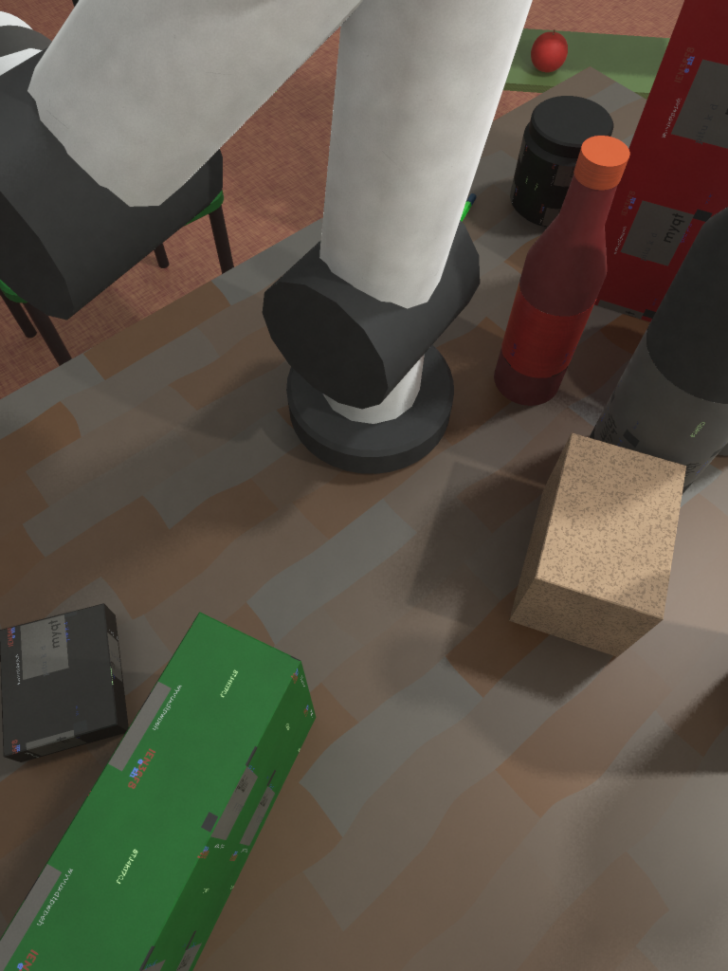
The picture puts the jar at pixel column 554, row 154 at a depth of 663 mm.
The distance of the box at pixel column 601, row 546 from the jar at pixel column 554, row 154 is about 410 mm.
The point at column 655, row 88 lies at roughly 501 mm from the camera.
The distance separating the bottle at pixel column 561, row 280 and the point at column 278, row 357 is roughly 268 mm.
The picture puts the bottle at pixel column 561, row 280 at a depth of 498 mm.
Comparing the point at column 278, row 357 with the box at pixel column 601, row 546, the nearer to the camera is the box at pixel column 601, row 546.
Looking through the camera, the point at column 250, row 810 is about 391 mm away.
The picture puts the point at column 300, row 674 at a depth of 371 mm.
